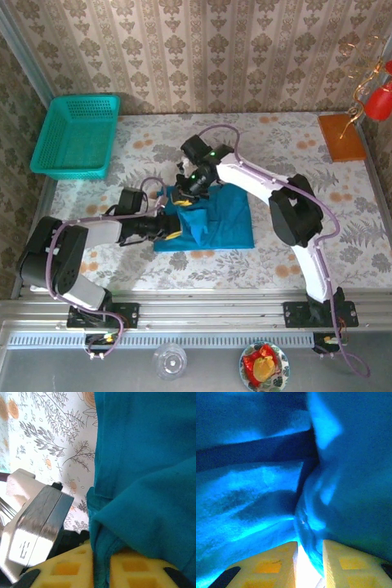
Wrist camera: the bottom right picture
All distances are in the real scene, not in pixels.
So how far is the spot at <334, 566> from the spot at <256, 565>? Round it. 0.03 m.
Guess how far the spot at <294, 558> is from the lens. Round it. 0.07 m.
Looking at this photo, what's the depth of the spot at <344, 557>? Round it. 0.07 m.
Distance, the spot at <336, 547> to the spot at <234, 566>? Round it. 0.05 m.
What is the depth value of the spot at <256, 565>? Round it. 0.07 m.
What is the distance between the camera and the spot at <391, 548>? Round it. 0.06 m.
